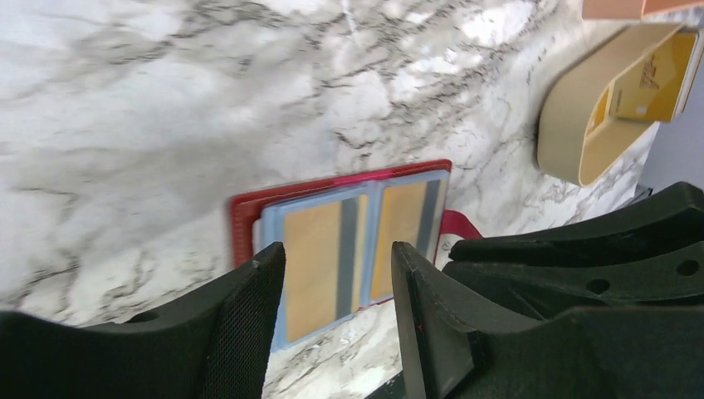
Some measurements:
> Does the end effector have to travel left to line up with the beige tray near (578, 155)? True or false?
false
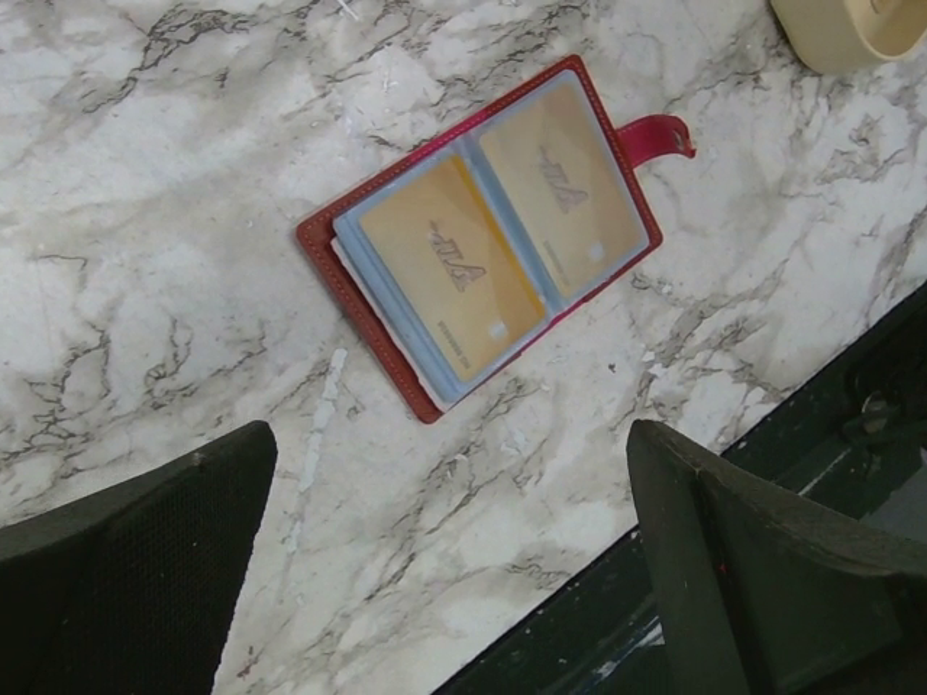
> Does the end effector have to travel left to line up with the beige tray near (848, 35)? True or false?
false
